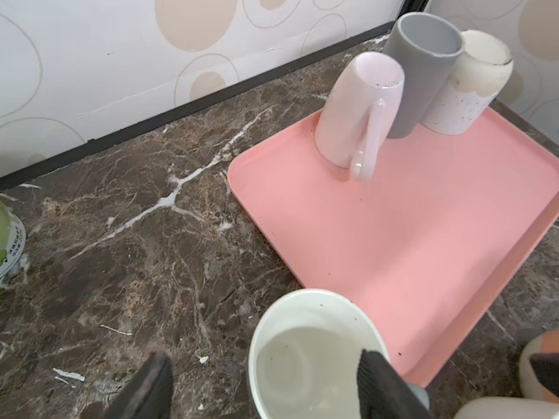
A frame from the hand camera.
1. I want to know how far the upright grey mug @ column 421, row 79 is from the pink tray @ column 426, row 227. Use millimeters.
Estimated: 152 mm.
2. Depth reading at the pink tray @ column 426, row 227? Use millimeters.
355 mm from the camera.
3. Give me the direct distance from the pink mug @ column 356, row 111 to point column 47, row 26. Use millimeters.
Around 301 mm, point to point.
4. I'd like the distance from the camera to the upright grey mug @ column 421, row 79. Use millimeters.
Approximately 342 mm.
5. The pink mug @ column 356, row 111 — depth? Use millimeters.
It's roughly 314 mm from the lens.
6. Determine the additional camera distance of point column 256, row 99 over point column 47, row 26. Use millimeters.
That's about 148 mm.
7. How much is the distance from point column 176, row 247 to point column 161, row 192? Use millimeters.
Estimated: 64 mm.
